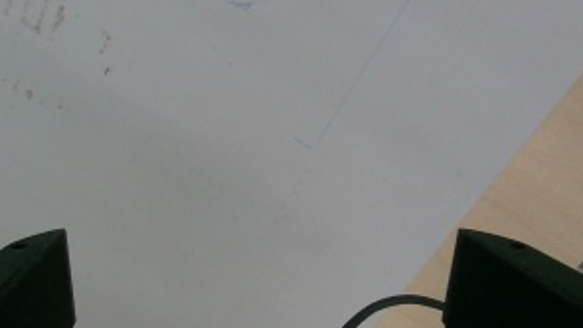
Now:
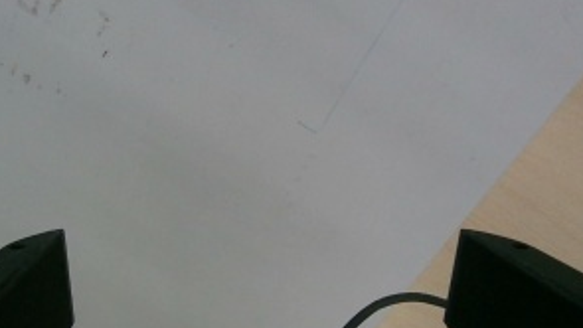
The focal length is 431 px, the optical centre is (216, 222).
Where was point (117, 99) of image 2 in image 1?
[118, 115]
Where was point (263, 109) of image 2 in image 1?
[260, 125]
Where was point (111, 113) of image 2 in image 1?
[112, 128]
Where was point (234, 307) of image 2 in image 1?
[231, 315]
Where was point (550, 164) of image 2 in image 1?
[531, 178]
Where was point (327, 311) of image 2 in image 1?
[320, 318]
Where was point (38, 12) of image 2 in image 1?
[41, 30]
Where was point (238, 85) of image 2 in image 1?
[236, 102]
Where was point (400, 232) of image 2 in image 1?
[390, 242]
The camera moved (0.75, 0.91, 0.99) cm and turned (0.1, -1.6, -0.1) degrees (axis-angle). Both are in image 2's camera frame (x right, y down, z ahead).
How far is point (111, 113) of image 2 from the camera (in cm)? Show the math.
In image 1: (112, 128)
Lens distortion: small
Corrected for the turn = (112, 128) rotated by (-0.1, 1.6, 0.1) degrees = (125, 129)
Disparity in y = 129 − 113 = 16 px
Pixels from centre = 129 − 222 = -93 px
Depth = (focal length × move down − pixels from centre × move ahead) ÷ disparity = (431 × 0.91 − (-93) × 0.99) ÷ 16 = (392.21 − (-92.07)) ÷ 16 = 484.28 ÷ 16 = 30.3 cm
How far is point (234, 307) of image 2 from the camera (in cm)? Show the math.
In image 1: (231, 315)
Lens distortion: small
Corrected for the turn = (231, 315) rotated by (-0.1, 1.6, 0.1) degrees = (243, 316)
Disparity in x = 243 − 234 = 9 px, too small to triangulate
Depth by eye ≈ 34.7 cm
